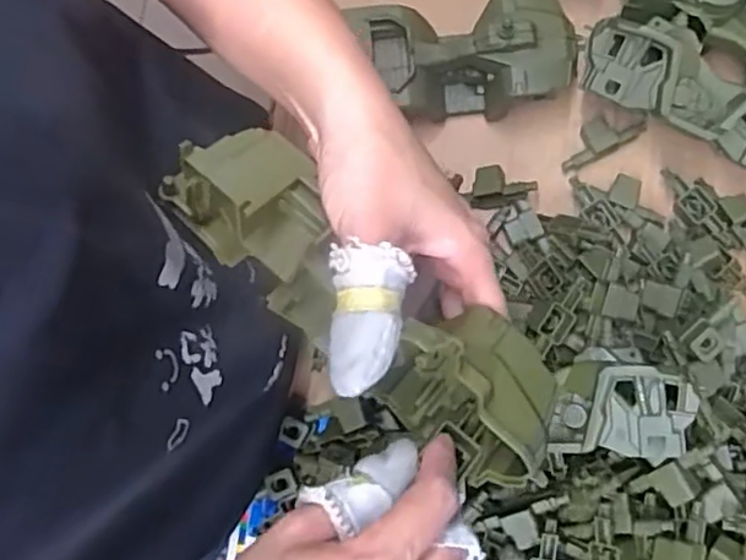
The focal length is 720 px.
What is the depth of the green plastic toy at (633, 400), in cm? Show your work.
Edge pixels: (554, 407), (699, 406)
Physical span ≈ 8.5 cm
Span in pixels = √((699 - 554)² + (407 - 406)²) = 145 px
Depth = focal length × physical span / span in pixels = 720 × 8.5 / 145 = 42.2 cm
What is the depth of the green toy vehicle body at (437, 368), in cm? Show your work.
Edge pixels: (181, 151), (546, 454)
Physical span ≈ 18.8 cm
Span in pixels = √((546 - 181)² + (454 - 151)²) = 474 px
Depth = focal length × physical span / span in pixels = 720 × 18.8 / 474 = 28.6 cm
